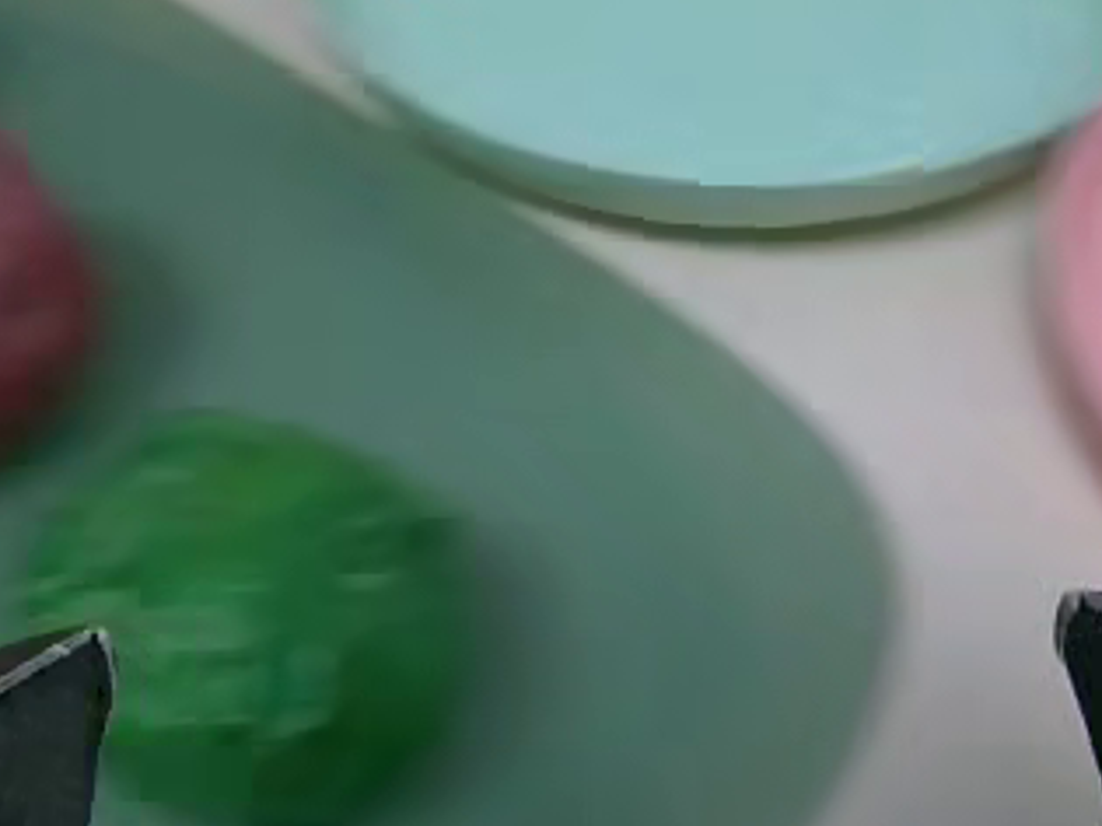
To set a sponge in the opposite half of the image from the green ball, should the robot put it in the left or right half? right
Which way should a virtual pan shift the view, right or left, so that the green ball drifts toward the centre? left
